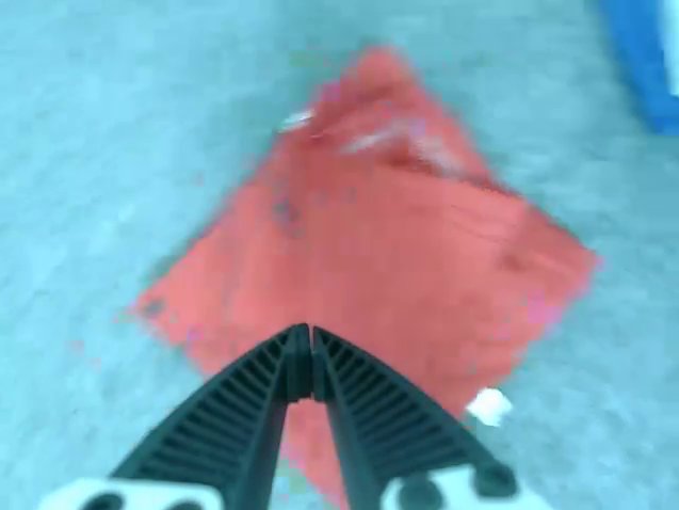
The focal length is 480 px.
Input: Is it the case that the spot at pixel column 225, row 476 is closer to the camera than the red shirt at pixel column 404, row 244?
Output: yes
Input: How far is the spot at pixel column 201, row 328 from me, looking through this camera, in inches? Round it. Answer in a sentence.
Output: The spot at pixel column 201, row 328 appears at a camera distance of 9 in.
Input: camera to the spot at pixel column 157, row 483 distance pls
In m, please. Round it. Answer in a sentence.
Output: The depth of the spot at pixel column 157, row 483 is 0.08 m.
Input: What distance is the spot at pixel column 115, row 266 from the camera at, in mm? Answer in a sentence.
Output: Relative to the camera, the spot at pixel column 115, row 266 sits at a depth of 226 mm.
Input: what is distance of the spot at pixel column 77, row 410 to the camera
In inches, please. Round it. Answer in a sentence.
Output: The range from the camera to the spot at pixel column 77, row 410 is 10 in.
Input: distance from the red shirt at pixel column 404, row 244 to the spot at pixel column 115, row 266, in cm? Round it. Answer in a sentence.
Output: A string stretched from the red shirt at pixel column 404, row 244 to the spot at pixel column 115, row 266 would measure 13 cm.
